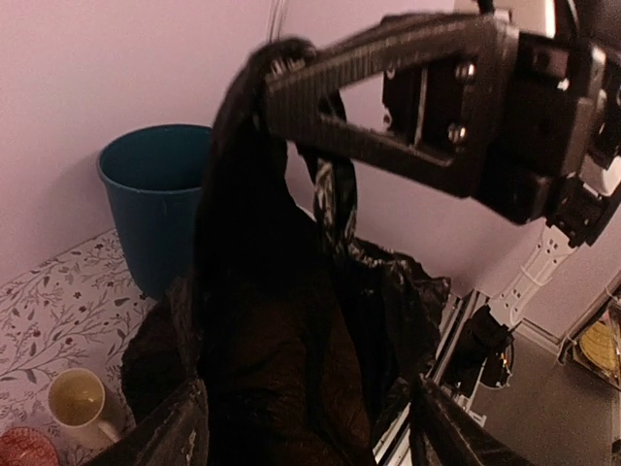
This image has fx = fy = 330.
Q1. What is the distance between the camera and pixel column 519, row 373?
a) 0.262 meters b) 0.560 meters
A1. b

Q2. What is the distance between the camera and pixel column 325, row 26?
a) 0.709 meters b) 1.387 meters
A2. a

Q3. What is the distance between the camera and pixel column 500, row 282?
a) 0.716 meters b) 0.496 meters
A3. a

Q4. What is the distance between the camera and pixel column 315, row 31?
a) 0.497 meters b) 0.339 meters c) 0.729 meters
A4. c

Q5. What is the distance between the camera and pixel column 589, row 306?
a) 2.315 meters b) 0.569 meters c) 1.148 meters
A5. b

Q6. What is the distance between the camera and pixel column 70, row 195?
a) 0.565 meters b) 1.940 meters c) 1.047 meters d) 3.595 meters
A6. a

